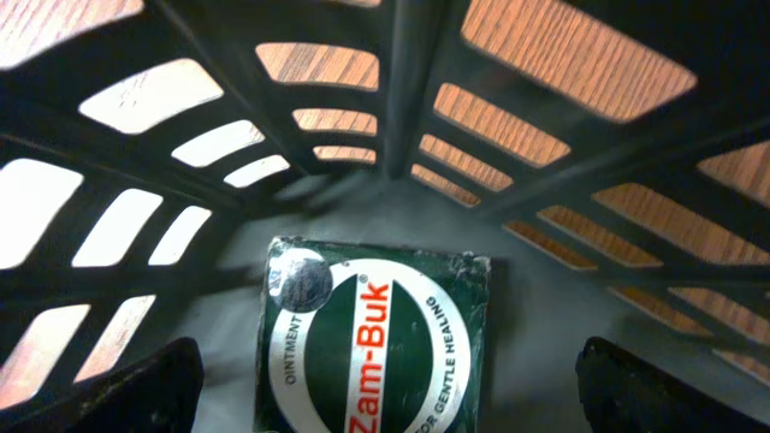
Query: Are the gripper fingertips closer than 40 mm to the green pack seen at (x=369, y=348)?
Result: yep
